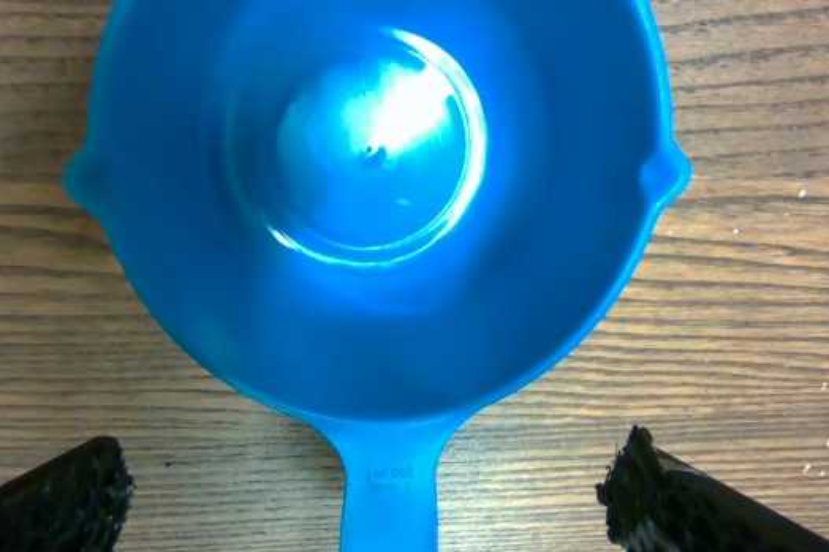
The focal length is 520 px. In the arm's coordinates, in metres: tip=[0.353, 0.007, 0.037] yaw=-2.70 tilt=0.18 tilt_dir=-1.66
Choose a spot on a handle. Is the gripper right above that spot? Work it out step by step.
Handle: pixel (389, 451)
Spot straight below the gripper: (374, 467)
Offset right in the picture ≈ 0.002 m
Offset up in the picture ≈ 0.005 m
Picture right, in the arm's axes = (cos(yaw), sin(yaw)) = (cos(-2.70), sin(-2.70)) = (-0.904, -0.427)
Picture up, in the arm's axes = (-sin(yaw), cos(yaw)) = (0.427, -0.904)
Move = offset right × picture right + offset up × picture up = 0.002 × (-0.904, -0.427) + 0.005 × (0.427, -0.904) = (0.000, -0.005) m
New position = tip + move = (0.353, 0.007) + (0.000, -0.005) = (0.353, 0.002) m
Distance to move = √(0.000² + (-0.005)²) = 0.005 m
Lined up (within 0.02 m)? 0.005 < 0.02, so yes
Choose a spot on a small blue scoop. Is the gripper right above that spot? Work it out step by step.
Small blue scoop: pixel (375, 174)
Spot straight below the gripper: (374, 467)
Offset right in the picture ≈ 0.003 m
Offset up in the picture ≈ 0.049 m
Picture right, in the arm's axes = (cos(yaw), sin(yaw)) = (cos(-2.70), sin(-2.70)) = (-0.904, -0.427)
Picture up, in the arm's axes = (-sin(yaw), cos(yaw)) = (0.427, -0.904)
Move = offset right × picture right + offset up × picture up = 0.003 × (-0.904, -0.427) + 0.049 × (0.427, -0.904) = (0.018, -0.046) m
New position = tip + move = (0.353, 0.007) + (0.018, -0.046) = (0.371, -0.039) m
Distance to move = √(0.018² + (-0.046)²) = 0.049 m
Lined up (within 0.02 m)? 0.049 ≥ 0.02, so no
